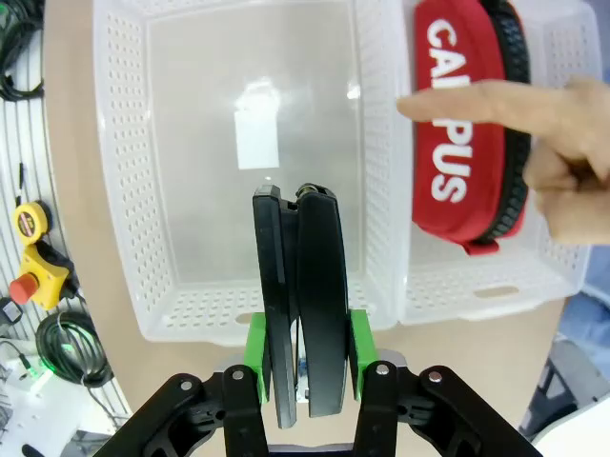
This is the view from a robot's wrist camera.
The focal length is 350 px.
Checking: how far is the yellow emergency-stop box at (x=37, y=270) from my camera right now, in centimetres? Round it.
40
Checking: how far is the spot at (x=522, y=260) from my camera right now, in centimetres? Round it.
33
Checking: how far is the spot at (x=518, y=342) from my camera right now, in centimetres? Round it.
38
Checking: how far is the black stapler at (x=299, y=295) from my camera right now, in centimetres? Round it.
13
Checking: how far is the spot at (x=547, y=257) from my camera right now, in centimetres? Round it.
32
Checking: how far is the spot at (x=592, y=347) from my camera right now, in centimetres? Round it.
36
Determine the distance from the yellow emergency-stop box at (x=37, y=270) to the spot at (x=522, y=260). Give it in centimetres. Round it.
64
